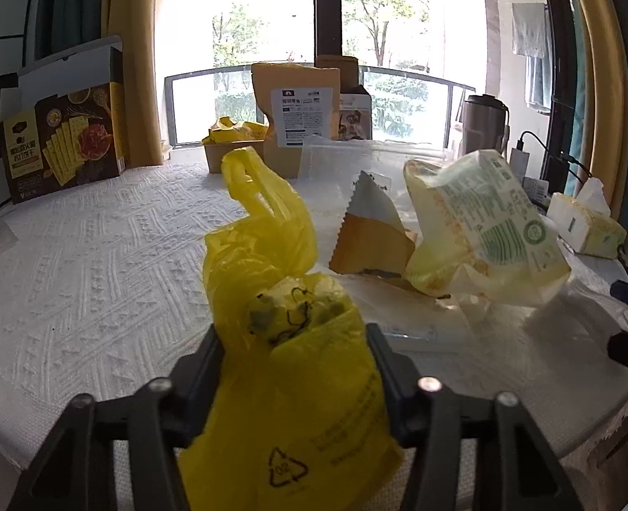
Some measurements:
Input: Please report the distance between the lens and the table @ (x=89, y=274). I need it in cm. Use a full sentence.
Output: From the lens, the table @ (x=89, y=274) is about 20.2 centimeters away.
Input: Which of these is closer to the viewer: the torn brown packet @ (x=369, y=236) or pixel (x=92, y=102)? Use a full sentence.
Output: Between the torn brown packet @ (x=369, y=236) and pixel (x=92, y=102), the one that comes first in depth is the torn brown packet @ (x=369, y=236).
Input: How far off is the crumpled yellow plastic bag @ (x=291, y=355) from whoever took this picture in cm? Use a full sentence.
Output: From where the picture was taken, the crumpled yellow plastic bag @ (x=291, y=355) is about 7.9 centimeters away.
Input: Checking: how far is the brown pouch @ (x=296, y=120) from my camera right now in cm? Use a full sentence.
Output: As far as I can tell, the brown pouch @ (x=296, y=120) is 40.2 centimeters from the camera.
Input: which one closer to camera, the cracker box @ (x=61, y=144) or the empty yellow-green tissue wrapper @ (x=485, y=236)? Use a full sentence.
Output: Of the cracker box @ (x=61, y=144) and the empty yellow-green tissue wrapper @ (x=485, y=236), nearest the camera position is the empty yellow-green tissue wrapper.
